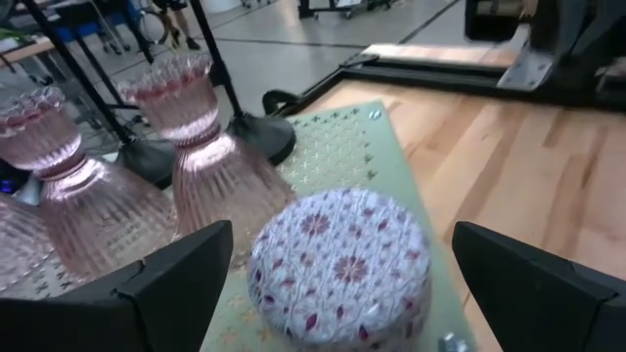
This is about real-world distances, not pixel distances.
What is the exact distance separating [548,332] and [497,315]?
0.02 metres

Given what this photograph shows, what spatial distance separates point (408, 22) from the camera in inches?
134.16

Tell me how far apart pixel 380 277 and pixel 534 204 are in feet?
0.96

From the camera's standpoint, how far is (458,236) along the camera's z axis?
4.17 inches

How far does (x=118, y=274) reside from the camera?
68 mm

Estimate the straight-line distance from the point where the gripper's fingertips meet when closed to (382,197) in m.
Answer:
0.02

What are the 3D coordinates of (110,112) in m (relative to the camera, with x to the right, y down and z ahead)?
(-0.140, -0.045, 0.214)

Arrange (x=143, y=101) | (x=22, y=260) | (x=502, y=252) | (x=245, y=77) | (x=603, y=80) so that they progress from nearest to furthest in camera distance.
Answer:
(x=502, y=252) → (x=143, y=101) → (x=22, y=260) → (x=603, y=80) → (x=245, y=77)

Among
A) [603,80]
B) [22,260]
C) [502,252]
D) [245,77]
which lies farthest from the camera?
[245,77]

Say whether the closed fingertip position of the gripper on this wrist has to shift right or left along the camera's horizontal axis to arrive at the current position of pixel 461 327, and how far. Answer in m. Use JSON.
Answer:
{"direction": "right", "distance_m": 0.042}

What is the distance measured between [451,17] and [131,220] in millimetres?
3858

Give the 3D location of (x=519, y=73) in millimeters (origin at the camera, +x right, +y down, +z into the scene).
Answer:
(298, -154, 457)

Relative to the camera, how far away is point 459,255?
4.15 inches

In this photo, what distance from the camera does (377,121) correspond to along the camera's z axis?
0.749 feet

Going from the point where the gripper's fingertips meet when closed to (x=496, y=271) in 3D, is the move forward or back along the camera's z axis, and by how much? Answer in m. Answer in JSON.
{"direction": "back", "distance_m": 0.024}

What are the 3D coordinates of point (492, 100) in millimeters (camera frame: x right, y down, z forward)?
(258, -115, 459)

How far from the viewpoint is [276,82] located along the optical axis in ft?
9.64

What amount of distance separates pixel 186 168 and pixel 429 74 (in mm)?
495

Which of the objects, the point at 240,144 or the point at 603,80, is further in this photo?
the point at 603,80

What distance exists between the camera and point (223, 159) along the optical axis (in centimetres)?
14.7

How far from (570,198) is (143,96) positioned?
14.53 inches

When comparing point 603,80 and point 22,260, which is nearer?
point 22,260

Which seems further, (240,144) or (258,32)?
(258,32)

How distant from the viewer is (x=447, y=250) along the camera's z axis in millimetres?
291

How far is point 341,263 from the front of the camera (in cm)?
9.8

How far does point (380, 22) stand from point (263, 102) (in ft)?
11.74

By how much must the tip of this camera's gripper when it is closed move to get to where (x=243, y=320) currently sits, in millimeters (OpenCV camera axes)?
(-40, 40, 22)
